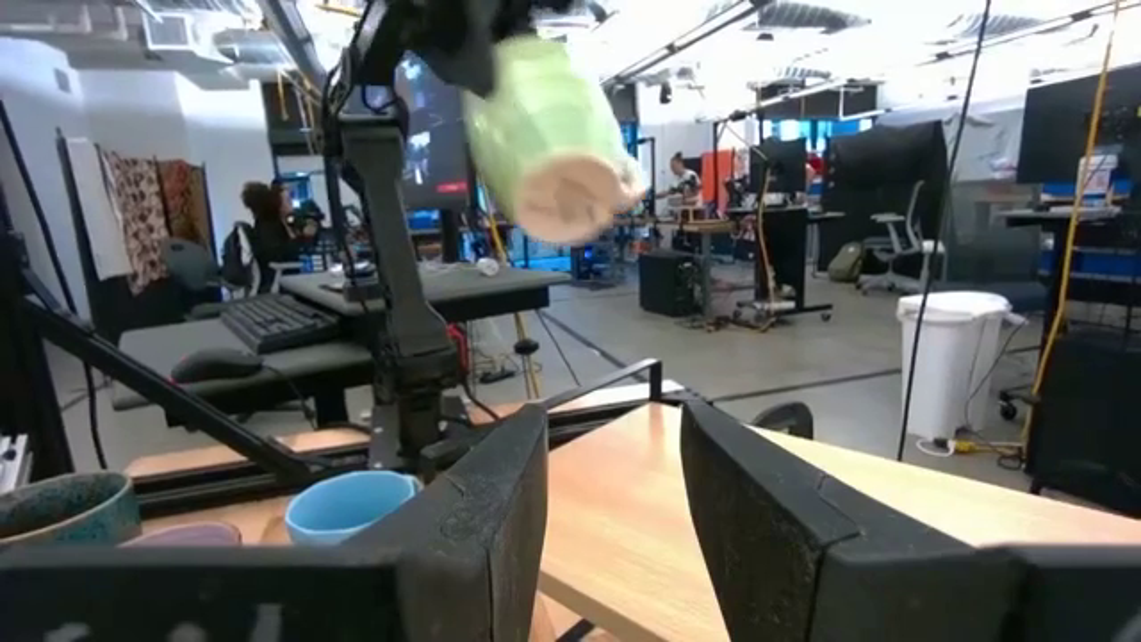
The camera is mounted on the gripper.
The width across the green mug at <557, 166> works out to 8.1cm.
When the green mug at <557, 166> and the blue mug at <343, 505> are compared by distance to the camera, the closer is the green mug.
